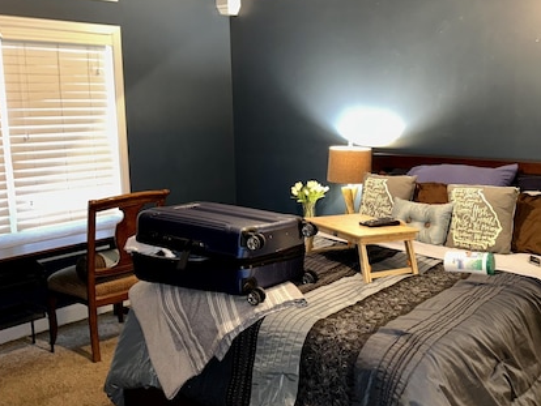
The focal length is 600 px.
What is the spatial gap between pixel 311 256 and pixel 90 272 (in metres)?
1.26

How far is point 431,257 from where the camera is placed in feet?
9.56

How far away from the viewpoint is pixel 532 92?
3.33m

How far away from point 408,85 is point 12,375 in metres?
2.93

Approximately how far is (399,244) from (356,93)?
150 cm

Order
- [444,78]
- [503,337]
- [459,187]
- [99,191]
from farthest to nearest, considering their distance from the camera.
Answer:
[99,191] → [444,78] → [459,187] → [503,337]

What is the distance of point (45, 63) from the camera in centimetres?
399

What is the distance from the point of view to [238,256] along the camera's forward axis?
2239mm

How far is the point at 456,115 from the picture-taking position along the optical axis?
3682mm

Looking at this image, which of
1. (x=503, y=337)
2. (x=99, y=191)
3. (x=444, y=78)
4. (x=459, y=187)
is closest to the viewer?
(x=503, y=337)

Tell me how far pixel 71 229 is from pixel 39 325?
735mm

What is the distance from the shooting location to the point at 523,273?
262 centimetres

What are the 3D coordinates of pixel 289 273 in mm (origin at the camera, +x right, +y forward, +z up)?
(79, 2439, -287)

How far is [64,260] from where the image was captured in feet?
13.7

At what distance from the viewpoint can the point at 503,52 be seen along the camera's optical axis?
11.2ft

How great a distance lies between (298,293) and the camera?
234 cm

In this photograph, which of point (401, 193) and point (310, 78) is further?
point (310, 78)

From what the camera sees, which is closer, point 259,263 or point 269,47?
point 259,263

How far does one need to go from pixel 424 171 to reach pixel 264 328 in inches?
70.9

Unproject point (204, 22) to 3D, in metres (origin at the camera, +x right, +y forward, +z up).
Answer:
(-0.51, 4.77, 1.42)

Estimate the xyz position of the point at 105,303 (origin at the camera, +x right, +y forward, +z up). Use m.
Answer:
(-0.94, 3.53, -0.57)

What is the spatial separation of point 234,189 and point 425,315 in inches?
125

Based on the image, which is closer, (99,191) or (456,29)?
(456,29)
